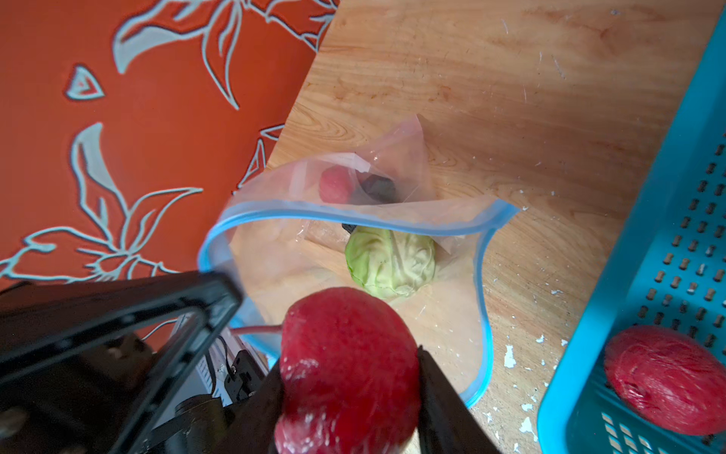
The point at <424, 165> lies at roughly 34 cm from the camera.
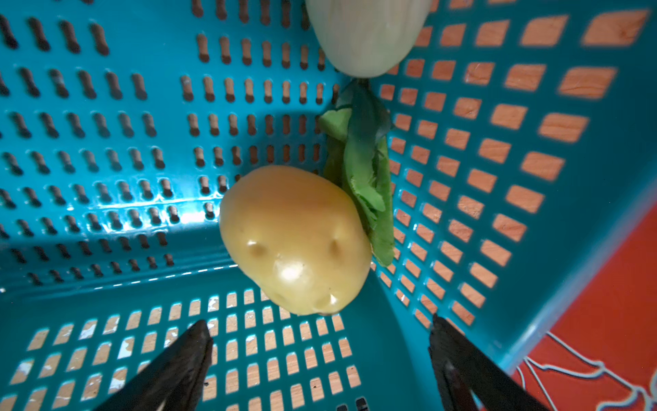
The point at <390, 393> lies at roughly 12 cm from the camera.
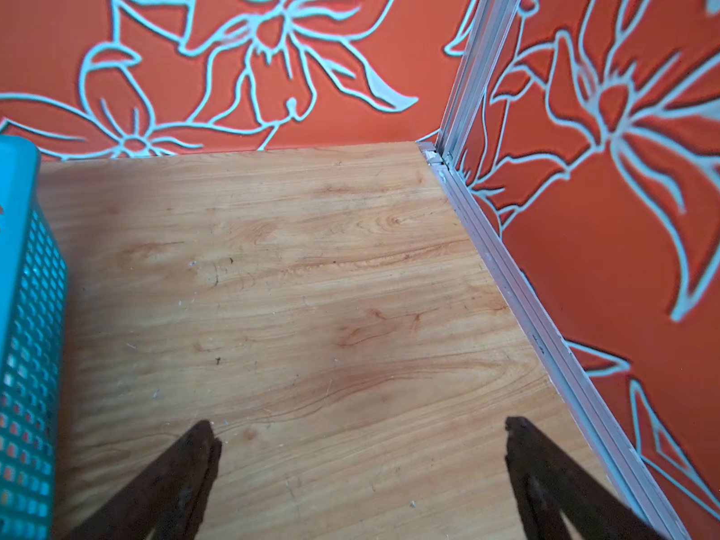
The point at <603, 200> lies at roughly 29 cm from the camera.
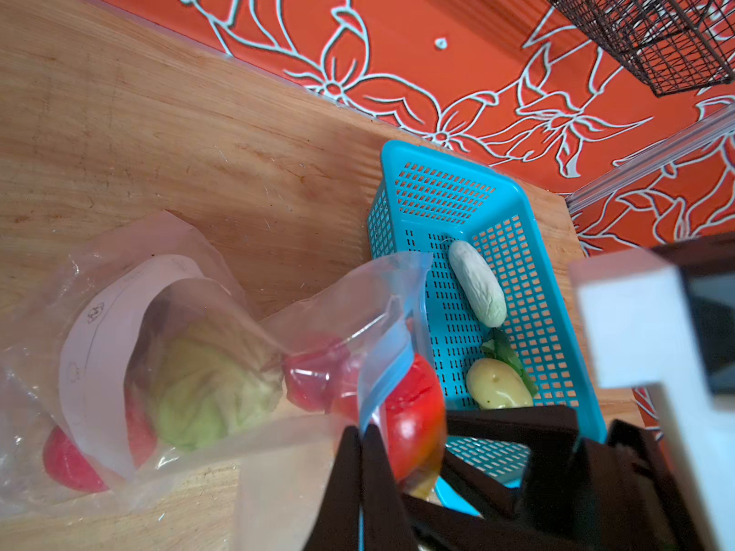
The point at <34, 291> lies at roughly 24 cm from the camera.
